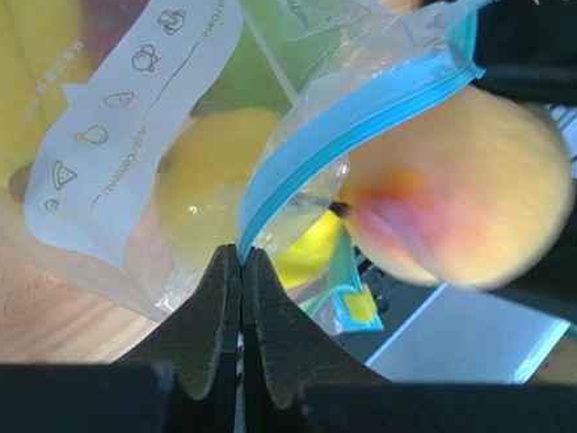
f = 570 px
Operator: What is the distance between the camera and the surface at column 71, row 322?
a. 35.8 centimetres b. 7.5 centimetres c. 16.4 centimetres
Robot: a.
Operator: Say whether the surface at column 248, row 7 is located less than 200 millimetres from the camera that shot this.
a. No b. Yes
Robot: b.
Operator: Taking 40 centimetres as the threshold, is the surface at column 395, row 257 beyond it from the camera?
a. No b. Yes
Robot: a.
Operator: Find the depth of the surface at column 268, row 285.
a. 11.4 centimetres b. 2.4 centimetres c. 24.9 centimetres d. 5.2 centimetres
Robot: a.
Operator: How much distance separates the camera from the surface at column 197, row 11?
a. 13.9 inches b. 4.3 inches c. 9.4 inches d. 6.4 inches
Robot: d.
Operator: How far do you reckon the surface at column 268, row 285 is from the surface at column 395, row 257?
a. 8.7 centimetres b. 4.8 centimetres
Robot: a.
